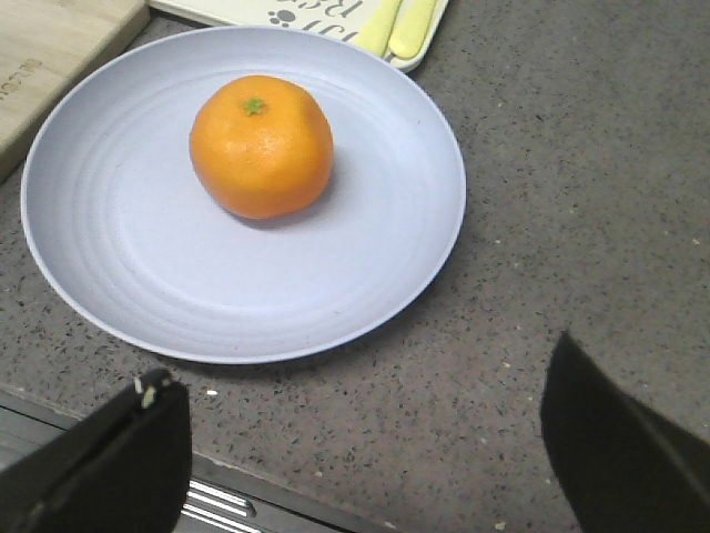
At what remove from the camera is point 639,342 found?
0.28 meters

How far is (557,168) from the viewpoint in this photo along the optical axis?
0.35m

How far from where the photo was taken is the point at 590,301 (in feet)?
0.97

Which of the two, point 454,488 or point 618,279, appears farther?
point 618,279

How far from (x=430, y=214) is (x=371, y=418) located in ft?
0.37

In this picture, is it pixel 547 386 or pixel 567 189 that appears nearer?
pixel 547 386

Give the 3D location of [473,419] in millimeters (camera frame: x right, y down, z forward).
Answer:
(56, 77, 255)

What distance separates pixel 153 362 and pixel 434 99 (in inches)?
9.60

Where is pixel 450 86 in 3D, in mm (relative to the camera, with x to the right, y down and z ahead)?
(69, -116, 380)

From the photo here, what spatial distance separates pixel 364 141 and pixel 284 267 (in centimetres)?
10.1

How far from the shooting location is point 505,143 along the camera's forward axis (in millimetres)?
354

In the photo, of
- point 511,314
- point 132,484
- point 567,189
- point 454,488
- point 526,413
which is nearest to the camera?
point 132,484

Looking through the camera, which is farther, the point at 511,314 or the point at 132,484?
the point at 511,314

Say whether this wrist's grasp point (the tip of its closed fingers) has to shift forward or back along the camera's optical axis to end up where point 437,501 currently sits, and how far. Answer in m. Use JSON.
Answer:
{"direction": "forward", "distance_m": 0.118}

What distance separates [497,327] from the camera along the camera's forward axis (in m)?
0.28

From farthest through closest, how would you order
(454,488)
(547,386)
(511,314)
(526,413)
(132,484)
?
(511,314), (526,413), (454,488), (547,386), (132,484)

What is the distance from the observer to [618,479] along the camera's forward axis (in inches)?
3.42

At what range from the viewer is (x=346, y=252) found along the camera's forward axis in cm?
29.7

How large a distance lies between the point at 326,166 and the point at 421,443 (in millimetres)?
144

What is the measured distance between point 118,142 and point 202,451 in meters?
0.19

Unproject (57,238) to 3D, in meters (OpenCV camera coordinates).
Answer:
(-0.147, -0.008, 0.275)

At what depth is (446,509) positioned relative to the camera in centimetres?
23.3

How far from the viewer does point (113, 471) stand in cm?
8.6

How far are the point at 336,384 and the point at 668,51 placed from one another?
368 mm

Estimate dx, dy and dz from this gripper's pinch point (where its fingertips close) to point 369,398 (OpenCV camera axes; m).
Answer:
(0.006, 0.036, 0.140)

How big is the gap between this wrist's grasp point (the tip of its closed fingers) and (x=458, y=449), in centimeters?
14.8

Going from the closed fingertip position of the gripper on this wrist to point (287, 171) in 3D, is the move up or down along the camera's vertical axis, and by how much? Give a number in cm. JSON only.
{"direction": "up", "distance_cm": 7.2}
